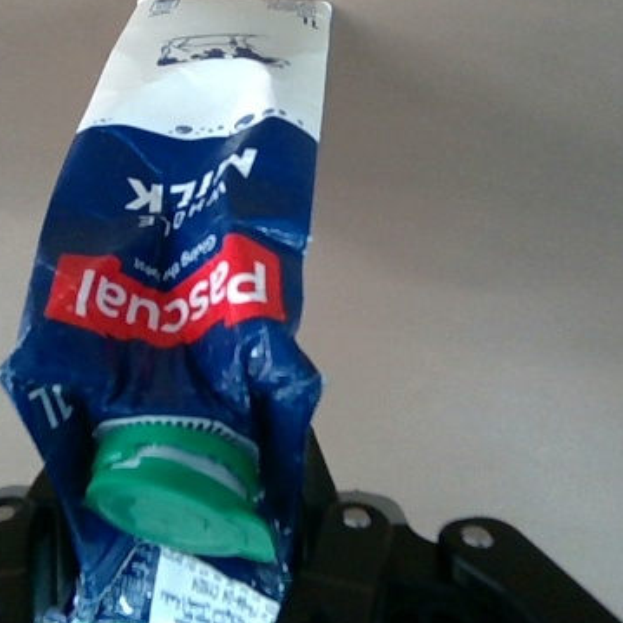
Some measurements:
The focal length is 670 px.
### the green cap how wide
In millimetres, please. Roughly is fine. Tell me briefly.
Around 28 mm across.

